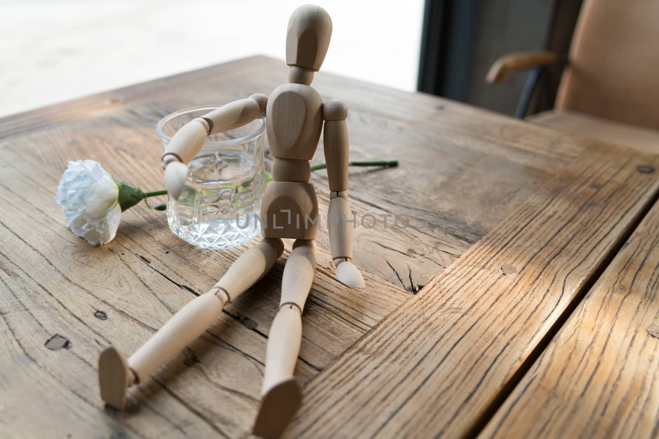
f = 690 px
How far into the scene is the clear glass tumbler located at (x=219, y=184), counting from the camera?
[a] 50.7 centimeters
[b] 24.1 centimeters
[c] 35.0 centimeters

a

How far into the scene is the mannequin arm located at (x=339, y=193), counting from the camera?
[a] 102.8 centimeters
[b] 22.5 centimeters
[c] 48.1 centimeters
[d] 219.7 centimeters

c

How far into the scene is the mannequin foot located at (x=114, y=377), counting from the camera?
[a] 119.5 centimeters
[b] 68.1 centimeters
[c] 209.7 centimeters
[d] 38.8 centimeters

d

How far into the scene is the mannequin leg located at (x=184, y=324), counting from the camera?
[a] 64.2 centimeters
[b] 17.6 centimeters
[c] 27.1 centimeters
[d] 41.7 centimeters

d

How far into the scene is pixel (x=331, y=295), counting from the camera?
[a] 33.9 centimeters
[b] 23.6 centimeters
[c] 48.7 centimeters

c

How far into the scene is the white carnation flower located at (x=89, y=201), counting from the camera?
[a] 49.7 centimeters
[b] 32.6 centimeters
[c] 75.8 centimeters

a

